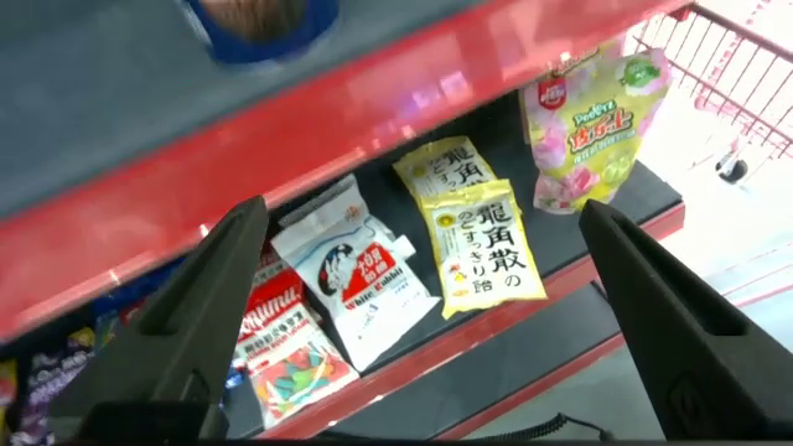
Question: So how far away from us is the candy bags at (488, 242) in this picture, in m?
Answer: 0.558 m

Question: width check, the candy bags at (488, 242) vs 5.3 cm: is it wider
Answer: Yes

